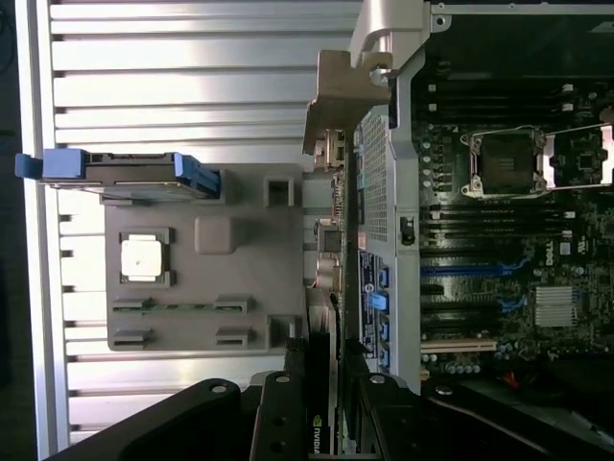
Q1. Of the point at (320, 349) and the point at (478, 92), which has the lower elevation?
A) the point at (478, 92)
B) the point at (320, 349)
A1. A)

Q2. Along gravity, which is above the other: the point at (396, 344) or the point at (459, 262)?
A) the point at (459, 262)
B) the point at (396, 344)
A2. B)

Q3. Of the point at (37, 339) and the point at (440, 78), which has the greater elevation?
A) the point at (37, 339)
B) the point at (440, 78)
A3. B)

